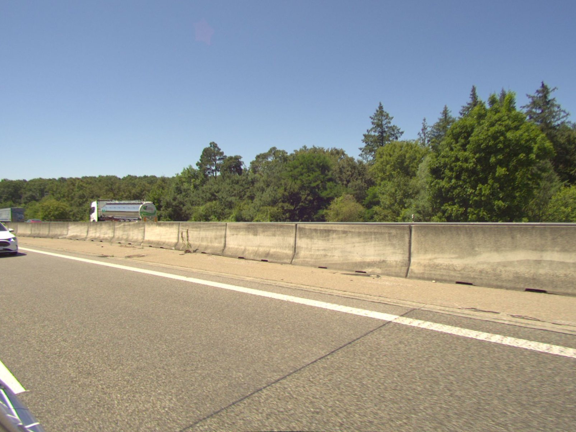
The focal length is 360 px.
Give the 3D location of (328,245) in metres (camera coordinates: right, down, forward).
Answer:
(1.07, 0.77, 9.61)

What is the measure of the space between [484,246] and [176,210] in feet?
192

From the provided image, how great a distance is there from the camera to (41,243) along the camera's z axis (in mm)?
23628

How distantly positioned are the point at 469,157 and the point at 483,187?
2.43 meters

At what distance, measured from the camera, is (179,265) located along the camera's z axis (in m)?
11.2

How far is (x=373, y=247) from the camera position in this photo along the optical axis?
28.4 ft

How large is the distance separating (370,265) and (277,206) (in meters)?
38.2

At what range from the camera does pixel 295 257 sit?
33.8 ft

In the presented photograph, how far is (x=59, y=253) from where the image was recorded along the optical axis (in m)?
16.4

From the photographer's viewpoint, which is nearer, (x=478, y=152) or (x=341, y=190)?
(x=478, y=152)

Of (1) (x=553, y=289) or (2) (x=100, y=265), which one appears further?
(2) (x=100, y=265)

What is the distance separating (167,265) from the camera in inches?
447

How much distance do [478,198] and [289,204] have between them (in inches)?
983

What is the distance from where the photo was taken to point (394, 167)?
5916 centimetres

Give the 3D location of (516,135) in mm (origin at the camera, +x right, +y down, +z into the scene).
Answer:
(16022, -5460, 25143)

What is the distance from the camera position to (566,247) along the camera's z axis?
6.19m

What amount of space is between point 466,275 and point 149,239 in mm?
14476

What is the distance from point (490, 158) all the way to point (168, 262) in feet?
80.0

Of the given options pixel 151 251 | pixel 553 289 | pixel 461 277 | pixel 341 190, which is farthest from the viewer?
pixel 341 190

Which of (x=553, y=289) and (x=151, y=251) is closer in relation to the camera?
(x=553, y=289)

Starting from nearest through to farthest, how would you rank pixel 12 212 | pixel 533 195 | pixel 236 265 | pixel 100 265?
1. pixel 236 265
2. pixel 100 265
3. pixel 533 195
4. pixel 12 212

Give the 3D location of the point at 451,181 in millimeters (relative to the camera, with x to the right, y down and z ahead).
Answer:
(12796, -2591, 28018)

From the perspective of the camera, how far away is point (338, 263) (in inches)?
364
